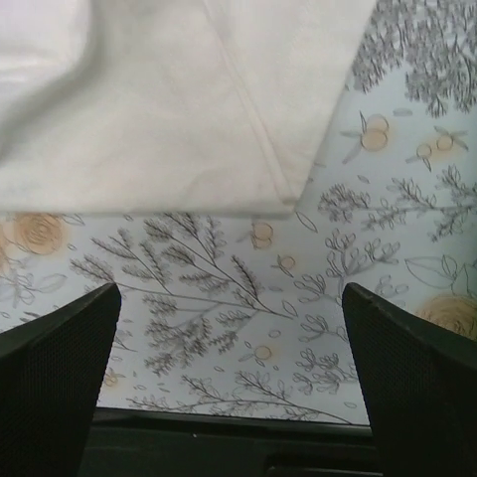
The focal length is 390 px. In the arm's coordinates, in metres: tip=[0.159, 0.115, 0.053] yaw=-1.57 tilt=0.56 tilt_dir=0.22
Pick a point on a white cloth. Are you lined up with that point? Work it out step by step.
White cloth: pixel (58, 104)
Going straight down, the gripper lands at: (245, 249)
Offset right in the image ≈ -0.090 m
Offset up in the image ≈ 0.070 m
Image right, in the arm's axes = (cos(yaw), sin(yaw)) = (cos(-1.57), sin(-1.57)) = (0.001, -1.000)
Image up, in the arm's axes = (-sin(yaw), cos(yaw)) = (1.000, 0.001)
Move = offset right × image right + offset up × image up = -0.090 × (0.001, -1.000) + 0.070 × (1.000, 0.001) = (0.070, 0.090) m
New position = tip + move = (0.159, 0.115) + (0.070, 0.090) = (0.229, 0.205) m
Distance to move = √(0.070² + 0.090²) = 0.114 m
Lined up (within 0.02 m)? 0.114 ≥ 0.02, so no
